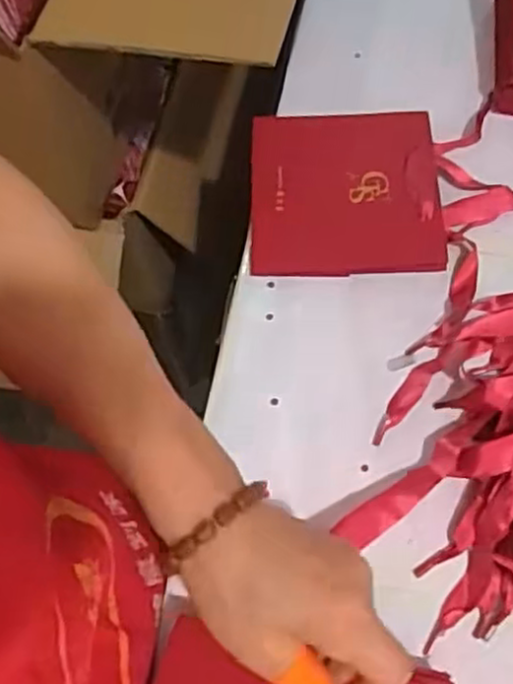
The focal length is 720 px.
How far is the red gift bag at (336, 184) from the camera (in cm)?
53.7
